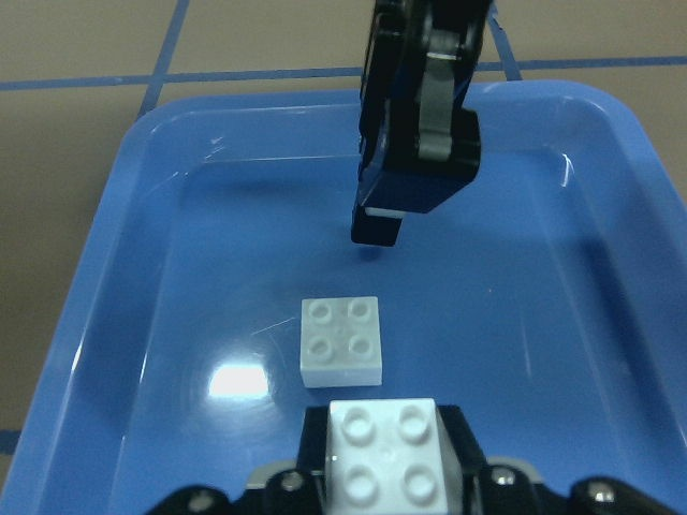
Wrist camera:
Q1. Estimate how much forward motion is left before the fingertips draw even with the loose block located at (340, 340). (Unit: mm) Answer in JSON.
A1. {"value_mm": 40}

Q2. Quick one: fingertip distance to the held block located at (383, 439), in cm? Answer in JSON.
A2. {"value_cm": 2}

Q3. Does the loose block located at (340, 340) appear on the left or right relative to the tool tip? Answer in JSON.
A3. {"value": "left"}

